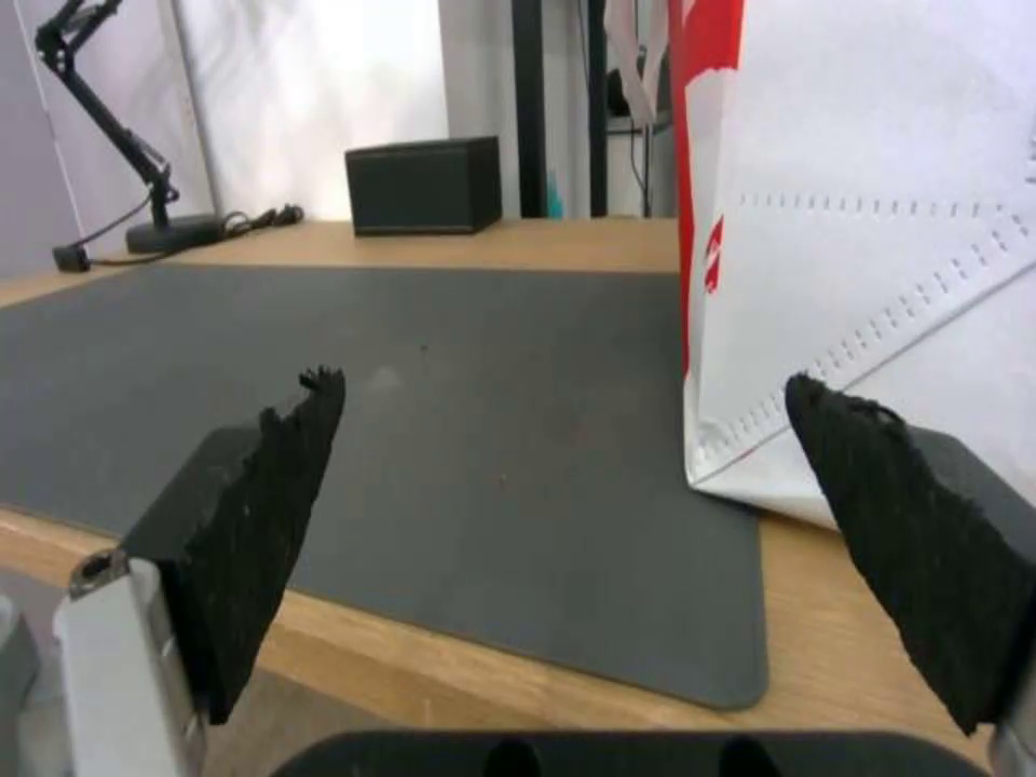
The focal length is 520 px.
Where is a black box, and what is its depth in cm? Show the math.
Pixel: (437, 187)
Endpoints: (350, 194), (499, 183)
Apparent size = √((499 - 350)² + (194 - 183)²) = 149 px
Actual size ≈ 22.9 cm
Distance = focal length · actual size / apparent size = 520 · 22.9 / 149 = 79.9 cm
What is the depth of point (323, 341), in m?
0.461
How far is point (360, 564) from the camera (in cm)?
23.4
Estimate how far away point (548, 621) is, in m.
0.198
